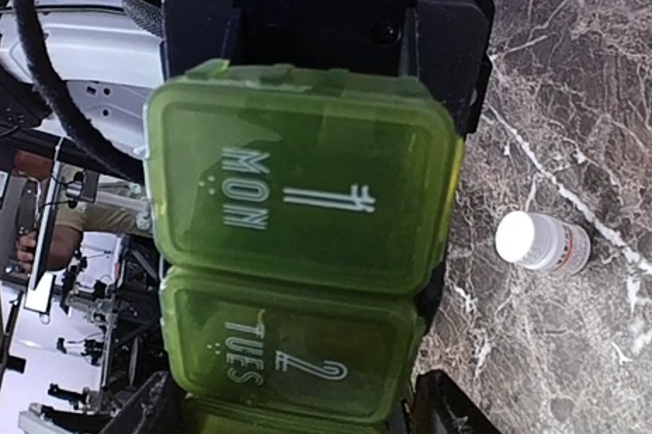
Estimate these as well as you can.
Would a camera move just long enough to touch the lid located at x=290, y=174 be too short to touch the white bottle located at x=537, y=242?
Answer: Yes
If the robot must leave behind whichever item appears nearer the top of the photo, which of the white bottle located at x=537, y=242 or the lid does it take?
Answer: The white bottle
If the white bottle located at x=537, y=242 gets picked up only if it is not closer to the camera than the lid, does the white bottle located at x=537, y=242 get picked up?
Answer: Yes
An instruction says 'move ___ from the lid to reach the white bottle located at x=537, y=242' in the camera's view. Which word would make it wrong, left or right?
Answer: Left
